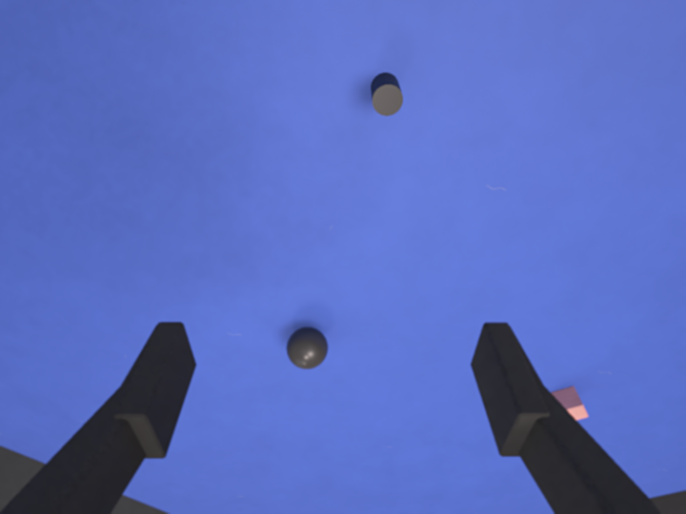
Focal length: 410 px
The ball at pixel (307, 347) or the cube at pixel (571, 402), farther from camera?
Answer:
My answer is the cube.
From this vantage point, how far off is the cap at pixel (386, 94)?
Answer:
Roughly 23.8 centimetres.
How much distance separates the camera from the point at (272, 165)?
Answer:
29.6 centimetres, roughly.
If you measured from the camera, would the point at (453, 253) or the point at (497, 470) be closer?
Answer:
Should be the point at (453, 253).
